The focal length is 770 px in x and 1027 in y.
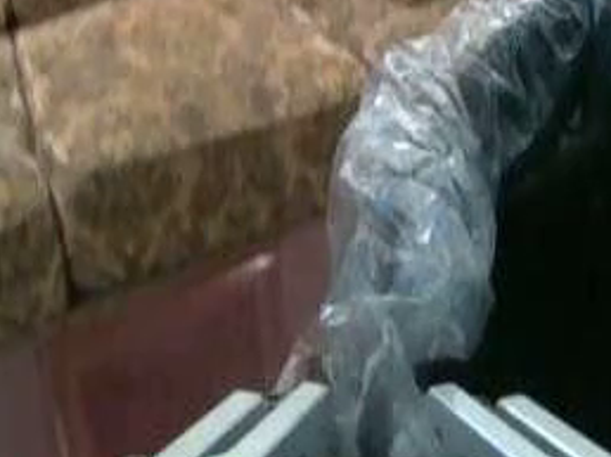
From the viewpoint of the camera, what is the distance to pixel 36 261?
1.192m

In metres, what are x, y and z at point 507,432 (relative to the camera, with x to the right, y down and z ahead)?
(0.040, 0.030, 0.155)

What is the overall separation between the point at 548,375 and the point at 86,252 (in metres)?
1.021

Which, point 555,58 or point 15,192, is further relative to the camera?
point 15,192

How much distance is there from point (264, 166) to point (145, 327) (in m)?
0.483

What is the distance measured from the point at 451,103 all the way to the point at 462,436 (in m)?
0.081

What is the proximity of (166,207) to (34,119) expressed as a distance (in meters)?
0.277

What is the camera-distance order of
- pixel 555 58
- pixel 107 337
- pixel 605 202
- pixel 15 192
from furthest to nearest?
pixel 15 192 > pixel 107 337 > pixel 605 202 > pixel 555 58

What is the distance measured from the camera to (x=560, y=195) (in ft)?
0.879

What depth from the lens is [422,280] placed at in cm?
18.7

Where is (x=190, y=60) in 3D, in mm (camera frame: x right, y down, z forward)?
(-211, -234, 1396)

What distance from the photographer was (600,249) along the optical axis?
28.4 cm

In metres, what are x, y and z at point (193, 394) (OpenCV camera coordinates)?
(-0.109, 0.118, 0.765)

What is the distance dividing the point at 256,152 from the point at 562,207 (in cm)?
102.6

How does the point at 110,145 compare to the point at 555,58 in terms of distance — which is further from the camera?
the point at 110,145

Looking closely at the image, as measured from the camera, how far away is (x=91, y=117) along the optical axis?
1269 millimetres

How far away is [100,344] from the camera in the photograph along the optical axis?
0.837 meters

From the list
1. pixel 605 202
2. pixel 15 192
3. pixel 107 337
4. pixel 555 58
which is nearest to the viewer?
pixel 555 58

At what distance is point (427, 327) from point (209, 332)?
663mm

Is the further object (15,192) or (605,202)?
(15,192)

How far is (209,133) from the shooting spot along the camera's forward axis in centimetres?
124.7

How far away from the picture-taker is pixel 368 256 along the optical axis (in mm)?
192

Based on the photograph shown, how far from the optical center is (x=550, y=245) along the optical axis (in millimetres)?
276
